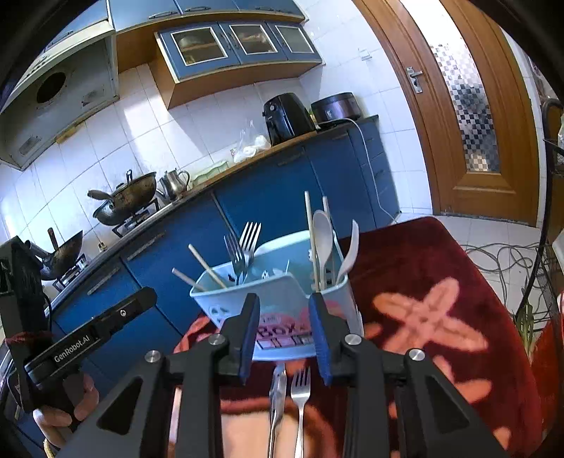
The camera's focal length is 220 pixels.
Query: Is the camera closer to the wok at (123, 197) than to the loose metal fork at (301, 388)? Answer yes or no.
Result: no
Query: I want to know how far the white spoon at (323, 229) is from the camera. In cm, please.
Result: 23.3
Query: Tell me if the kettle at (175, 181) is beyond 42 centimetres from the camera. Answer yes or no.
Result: yes
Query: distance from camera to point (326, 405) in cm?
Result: 18.4
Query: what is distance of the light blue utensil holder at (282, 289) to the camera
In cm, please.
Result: 21.4
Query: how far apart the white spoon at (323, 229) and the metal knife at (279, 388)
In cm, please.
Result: 20.1
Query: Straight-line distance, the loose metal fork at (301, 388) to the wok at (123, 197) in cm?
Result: 78.8
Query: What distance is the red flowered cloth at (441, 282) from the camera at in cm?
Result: 25.7
